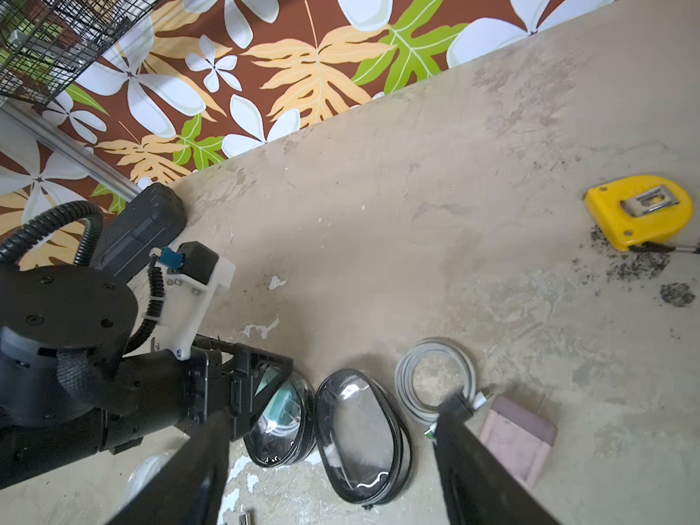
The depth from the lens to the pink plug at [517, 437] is 222 mm.
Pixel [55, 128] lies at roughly 653 mm from the camera.
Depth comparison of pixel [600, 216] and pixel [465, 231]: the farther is pixel [465, 231].
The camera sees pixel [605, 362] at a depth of 242 mm.
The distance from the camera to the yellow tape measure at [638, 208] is 259 mm.
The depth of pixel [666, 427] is 215 mm.
